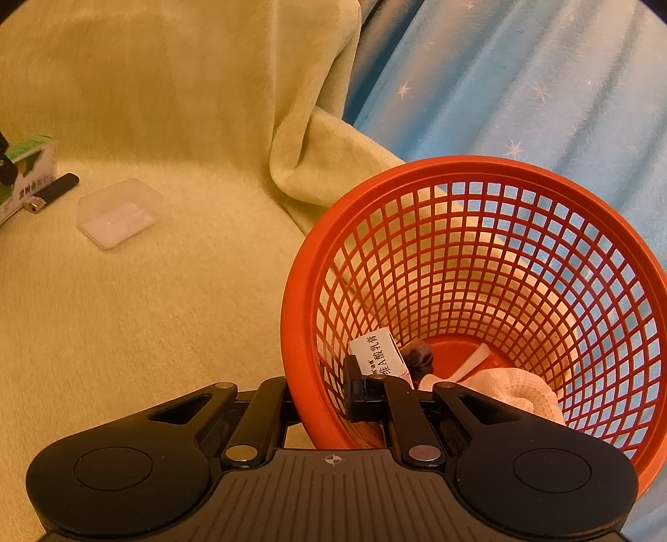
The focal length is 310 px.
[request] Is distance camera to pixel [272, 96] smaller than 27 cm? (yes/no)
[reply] No.
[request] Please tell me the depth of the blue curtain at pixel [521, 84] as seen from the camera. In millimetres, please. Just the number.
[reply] 298
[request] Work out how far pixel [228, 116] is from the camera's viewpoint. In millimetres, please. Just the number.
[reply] 406
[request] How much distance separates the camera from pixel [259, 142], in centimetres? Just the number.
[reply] 44.4
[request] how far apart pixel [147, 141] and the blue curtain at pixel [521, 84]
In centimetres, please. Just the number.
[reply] 55.4
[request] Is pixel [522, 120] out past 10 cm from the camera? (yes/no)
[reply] Yes.
